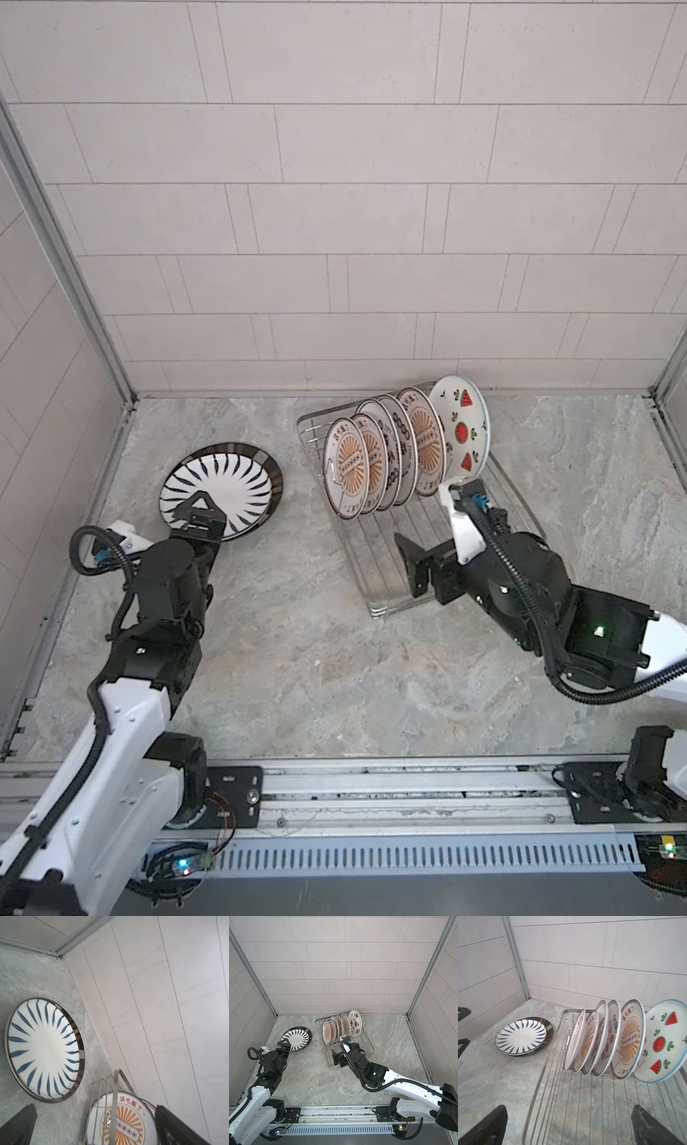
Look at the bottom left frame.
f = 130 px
1. Which side would I find the dark-striped plate at 45,1050 on relative to my fingers, left or right?
left
2. if the hand moves 20in straight ahead, does it still fall short of the dark-striped plate at 45,1050
No
